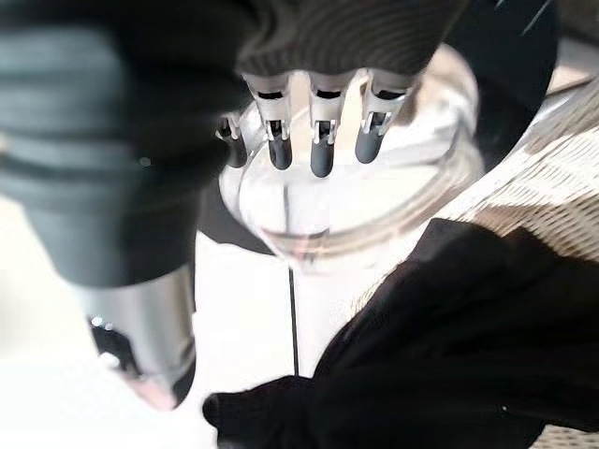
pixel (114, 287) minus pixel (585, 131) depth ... -175 millimetres
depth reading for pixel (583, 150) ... 250 millimetres
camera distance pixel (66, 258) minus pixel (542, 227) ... -208 millimetres
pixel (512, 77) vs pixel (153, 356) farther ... pixel (512, 77)
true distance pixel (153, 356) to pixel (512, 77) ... 361 millimetres
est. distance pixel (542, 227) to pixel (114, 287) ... 347 millimetres
